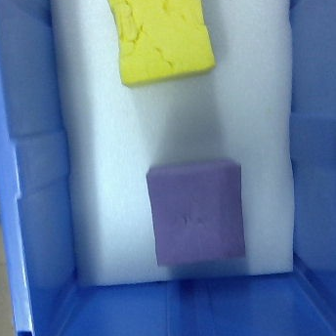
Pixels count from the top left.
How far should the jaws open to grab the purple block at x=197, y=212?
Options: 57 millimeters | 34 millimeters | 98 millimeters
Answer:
57 millimeters
